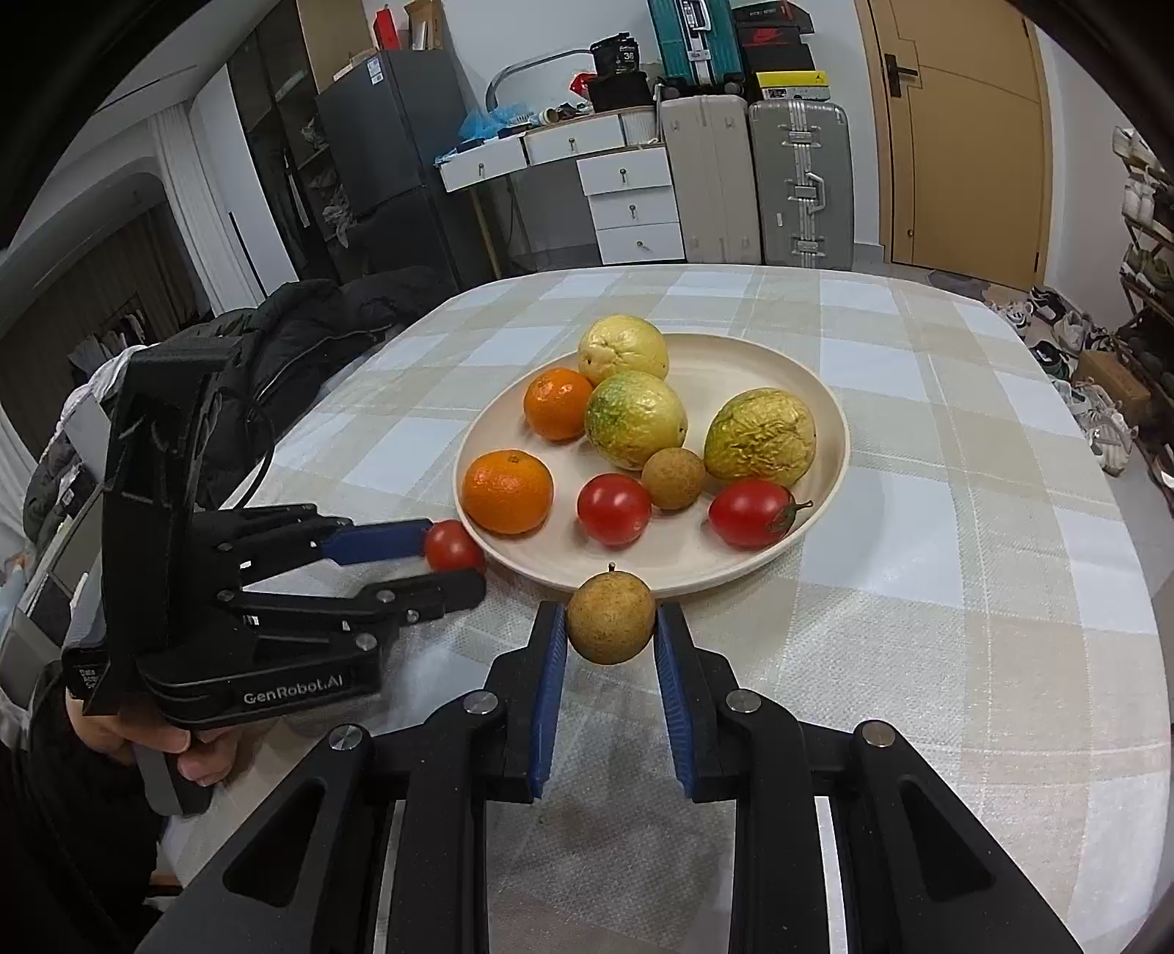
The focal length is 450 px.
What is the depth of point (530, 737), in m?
0.071
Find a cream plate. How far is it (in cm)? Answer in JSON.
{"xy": [679, 555], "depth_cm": 18.5}
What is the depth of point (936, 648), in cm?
13.2
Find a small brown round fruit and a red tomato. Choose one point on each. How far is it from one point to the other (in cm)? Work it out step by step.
Small brown round fruit: pixel (674, 472), depth ≈ 18.5 cm
Red tomato: pixel (613, 505), depth ≈ 17.8 cm
Difference across the image ≈ 2.9 cm
Depth difference = 18.5 - 17.8 = 0.7 cm
Total distance = √(difference across the image² + depth difference²) = √(2.9² + 0.7²) = 3.0 cm
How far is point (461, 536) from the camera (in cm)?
18.8
